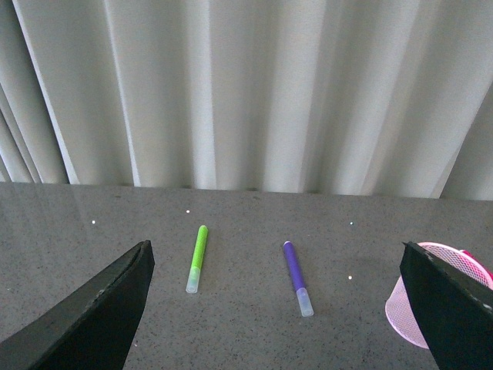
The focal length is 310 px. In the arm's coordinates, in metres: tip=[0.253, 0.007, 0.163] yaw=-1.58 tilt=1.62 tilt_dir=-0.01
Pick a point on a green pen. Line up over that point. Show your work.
Green pen: at (198, 258)
Going straight down, the gripper lands: below the picture
Offset right in the picture ≈ -0.074 m
Offset up in the picture ≈ 0.289 m
Picture right, in the arm's axes = (cos(yaw), sin(yaw)) = (cos(-1.58), sin(-1.58)) = (-0.009, -1.000)
Picture up, in the arm's axes = (-sin(yaw), cos(yaw)) = (1.000, -0.009)
Move = offset right · picture right + offset up · picture up = -0.074 · (-0.009, -1.000) + 0.289 · (1.000, -0.009) = (0.290, 0.071) m
Goal = tip + move = (0.253, 0.007) + (0.290, 0.071) = (0.543, 0.078) m
Length of the move = √(0.290² + 0.071²) = 0.299 m
Already lined up (within 0.02 m)? 0.299 ≥ 0.02, so no
